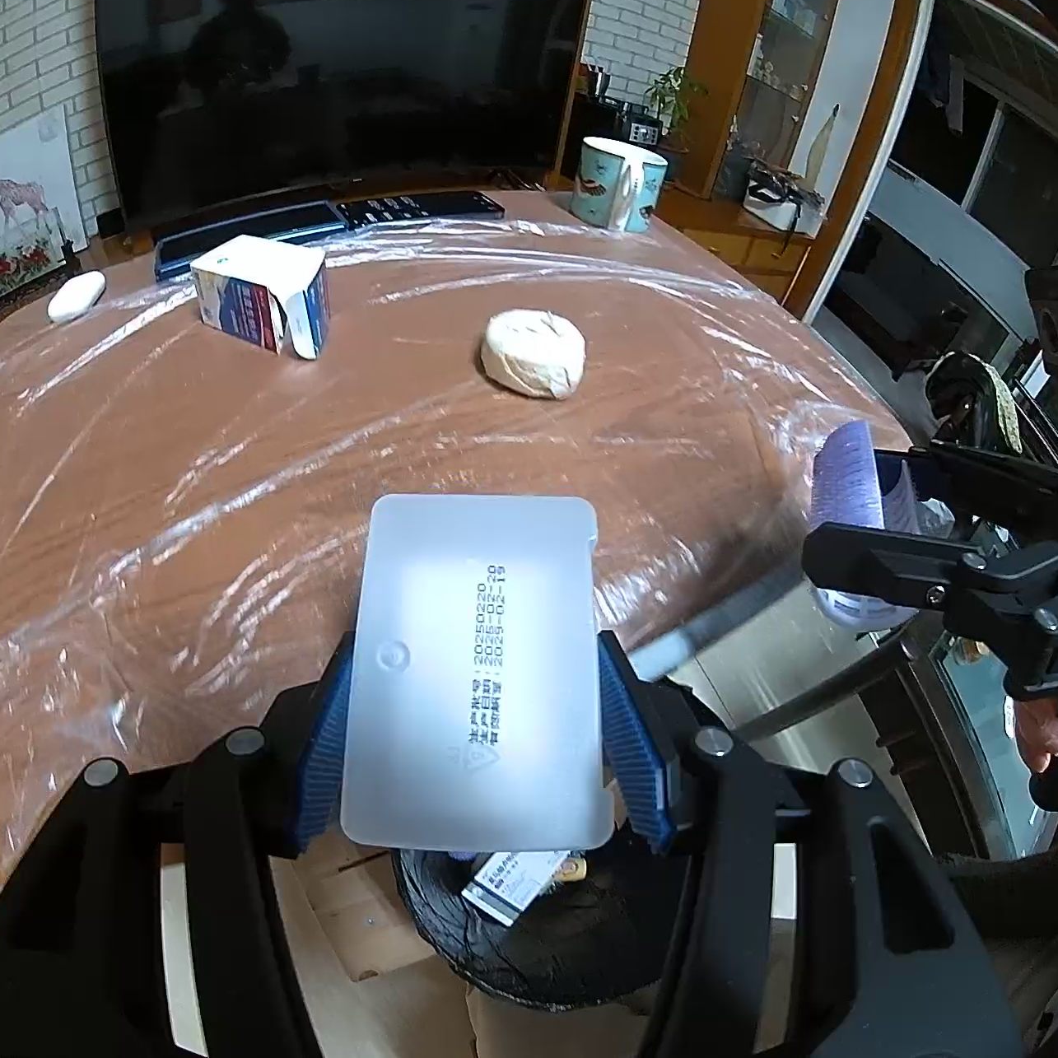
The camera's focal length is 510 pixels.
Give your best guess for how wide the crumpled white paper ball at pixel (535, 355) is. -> I'd estimate 5.3 centimetres.
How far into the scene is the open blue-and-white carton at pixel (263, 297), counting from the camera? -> 22.9 centimetres or so.
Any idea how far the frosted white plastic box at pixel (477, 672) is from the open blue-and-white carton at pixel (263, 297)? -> Looks like 22.8 centimetres.
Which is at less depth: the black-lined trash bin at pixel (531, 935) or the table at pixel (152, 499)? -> The table, I think.
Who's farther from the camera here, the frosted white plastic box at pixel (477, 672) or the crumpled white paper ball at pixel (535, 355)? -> Looks like the crumpled white paper ball.
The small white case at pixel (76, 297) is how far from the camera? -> About 27.1 centimetres from the camera.
